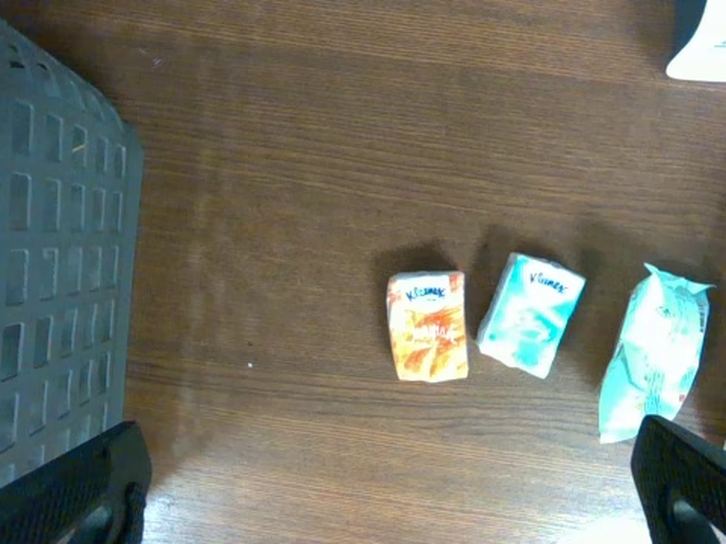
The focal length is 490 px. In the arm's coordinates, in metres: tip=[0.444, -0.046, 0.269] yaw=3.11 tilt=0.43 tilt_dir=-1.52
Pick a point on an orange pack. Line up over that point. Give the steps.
Orange pack: at (425, 293)
Where the gripper would land: (407, 312)
Error right in the picture ≈ 0.013 m
Error up in the picture ≈ 0.013 m
Picture right, in the arm's axes = (cos(yaw), sin(yaw)) = (cos(3.11), sin(3.11)) = (-1.000, 0.032)
Picture up, in the arm's axes = (-sin(yaw), cos(yaw)) = (-0.032, -1.000)
Move = error right × picture right + error up × picture up = 0.013 × (-1.000, 0.032) + 0.013 × (-0.032, -1.000) = (-0.013, -0.013) m
New position = tip + move = (0.444, -0.046) + (-0.013, -0.013) = (0.431, -0.059) m
Length of the move = √((-0.013)² + (-0.013)²) = 0.018 m
Lined up already (within 0.02 m)? 0.018 < 0.02, so yes
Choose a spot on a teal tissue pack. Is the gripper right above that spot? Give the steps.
Teal tissue pack: at (539, 287)
Where the gripper would land: (407, 312)
Error right in the picture ≈ 0.090 m
Error up in the picture ≈ 0.018 m
Picture right, in the arm's axes = (cos(yaw), sin(yaw)) = (cos(3.11), sin(3.11)) = (-1.000, 0.032)
Picture up, in the arm's axes = (-sin(yaw), cos(yaw)) = (-0.032, -1.000)
Move = error right × picture right + error up × picture up = 0.090 × (-1.000, 0.032) + 0.018 × (-0.032, -1.000) = (-0.091, -0.015) m
New position = tip + move = (0.444, -0.046) + (-0.091, -0.015) = (0.353, -0.061) m
Length of the move = √((-0.091)² + (-0.015)²) = 0.092 m
Lined up (within 0.02 m)? 0.092 ≥ 0.02, so no
